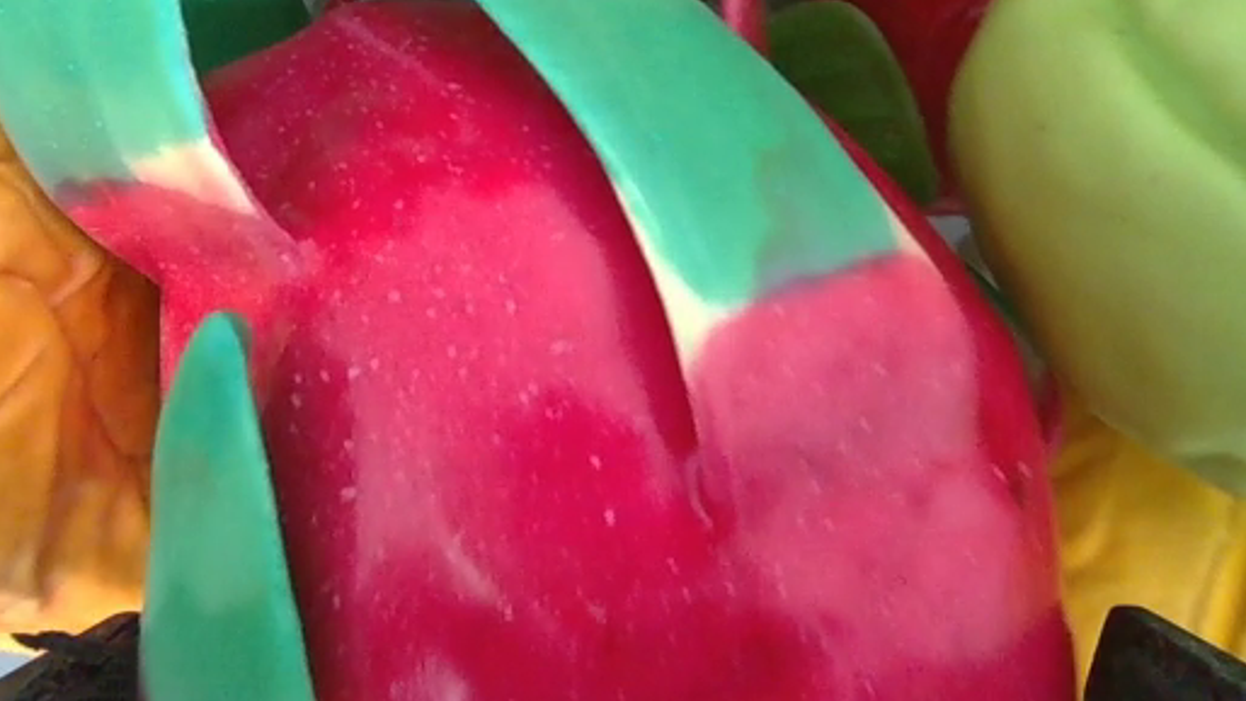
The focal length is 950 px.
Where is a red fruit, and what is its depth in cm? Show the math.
Pixel: (626, 653)
Endpoints: (300, 601), (990, 317)
Apparent size = √((990 - 300)² + (601 - 317)²) = 746 px
Real size ≈ 5.4 cm
Depth = focal length · real size / apparent size = 950 · 5.4 / 746 = 6.9 cm
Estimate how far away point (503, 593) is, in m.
0.06
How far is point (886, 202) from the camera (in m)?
0.07
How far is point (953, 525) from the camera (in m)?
0.07
